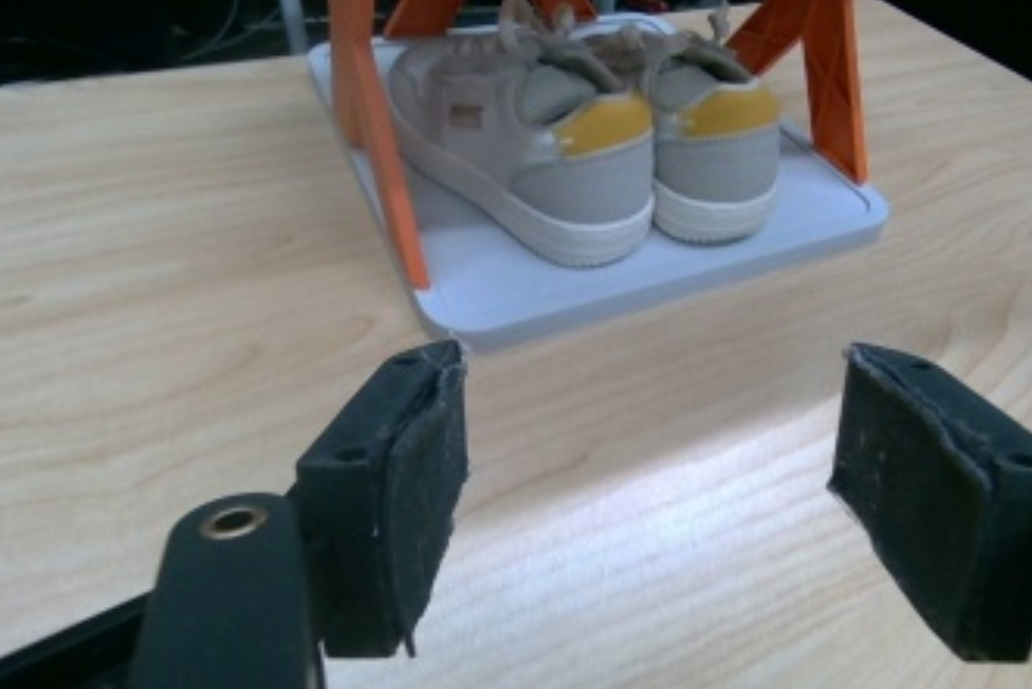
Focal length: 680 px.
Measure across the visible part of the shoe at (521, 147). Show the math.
Real size ≈ 8.0 cm
Edge pixels: (480, 205), (589, 53)
Size in pixels = √((589 − 480)² + (205 − 53)²) = 187 px
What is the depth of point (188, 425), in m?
0.231
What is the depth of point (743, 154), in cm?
27.8
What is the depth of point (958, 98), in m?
0.469
